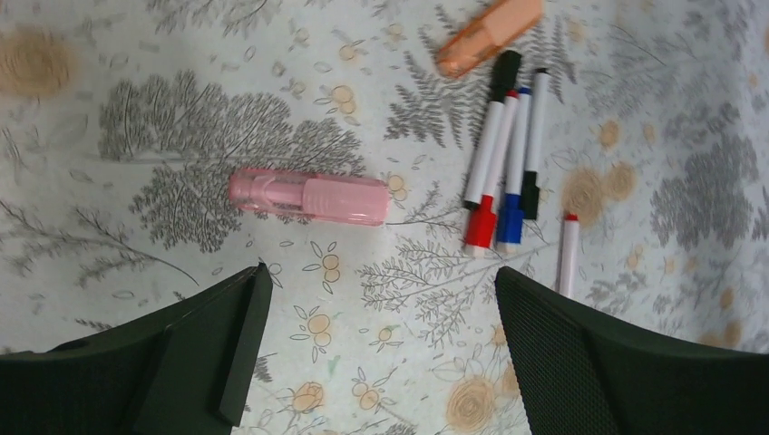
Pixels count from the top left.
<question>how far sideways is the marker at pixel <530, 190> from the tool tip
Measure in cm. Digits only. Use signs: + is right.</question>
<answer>+9.8</answer>
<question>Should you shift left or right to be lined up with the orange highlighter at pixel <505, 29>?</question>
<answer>right</answer>
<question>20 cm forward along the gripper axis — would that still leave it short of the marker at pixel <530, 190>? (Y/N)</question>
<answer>N</answer>
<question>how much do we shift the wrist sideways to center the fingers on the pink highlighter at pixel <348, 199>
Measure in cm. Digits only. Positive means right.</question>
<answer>-1.8</answer>
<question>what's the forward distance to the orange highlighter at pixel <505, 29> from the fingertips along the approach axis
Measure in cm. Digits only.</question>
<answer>16.7</answer>
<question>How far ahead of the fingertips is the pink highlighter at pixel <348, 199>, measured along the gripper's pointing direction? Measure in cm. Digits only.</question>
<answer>6.5</answer>
